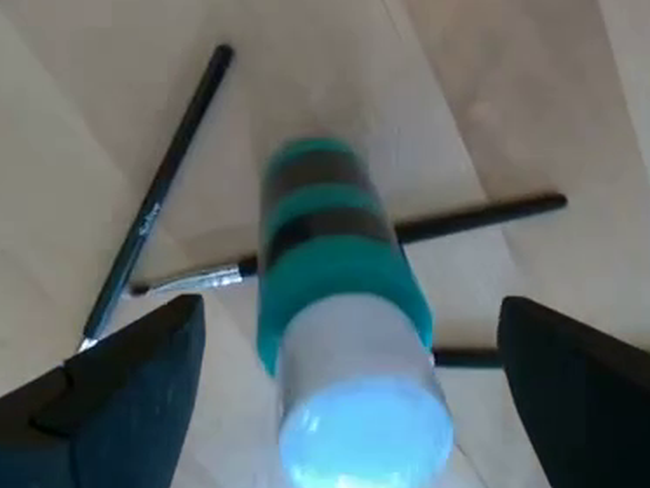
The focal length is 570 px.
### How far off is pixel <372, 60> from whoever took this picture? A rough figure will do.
157 millimetres.

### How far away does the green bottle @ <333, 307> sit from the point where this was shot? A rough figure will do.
97 millimetres.

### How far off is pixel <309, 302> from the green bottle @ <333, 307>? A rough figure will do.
6 millimetres.

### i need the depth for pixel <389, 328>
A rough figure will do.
93 millimetres.

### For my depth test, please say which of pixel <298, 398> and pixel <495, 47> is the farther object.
Pixel <495, 47>.

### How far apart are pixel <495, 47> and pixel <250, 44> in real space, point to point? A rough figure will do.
69 millimetres.

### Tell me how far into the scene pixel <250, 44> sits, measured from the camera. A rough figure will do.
152 millimetres.

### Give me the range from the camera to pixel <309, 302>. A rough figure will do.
101 millimetres.

